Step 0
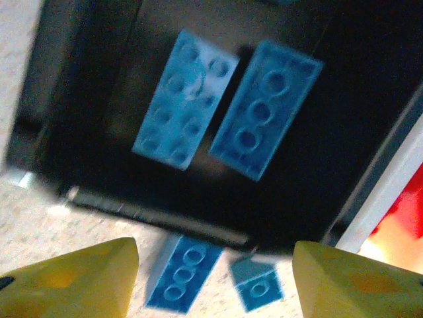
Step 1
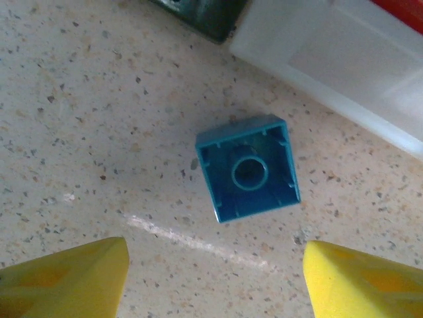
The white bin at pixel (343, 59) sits 6.5 centimeters from the camera.
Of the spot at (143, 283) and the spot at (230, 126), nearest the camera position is the spot at (230, 126).
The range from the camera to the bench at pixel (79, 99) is 10.4 centimeters.
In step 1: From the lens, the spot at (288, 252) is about 12.7 centimeters away.
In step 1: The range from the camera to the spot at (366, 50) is 6.2 centimeters.
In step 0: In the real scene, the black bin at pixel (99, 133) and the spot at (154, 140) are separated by 3.9 centimeters, point to point.
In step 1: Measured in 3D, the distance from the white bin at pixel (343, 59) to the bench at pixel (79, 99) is 9.6 centimeters.
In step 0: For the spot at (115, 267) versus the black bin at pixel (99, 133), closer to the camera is the spot at (115, 267).
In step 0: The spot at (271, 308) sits 22.8 centimeters from the camera.
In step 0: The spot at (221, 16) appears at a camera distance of 13.7 centimeters.
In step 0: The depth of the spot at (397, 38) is 9.9 centimeters.
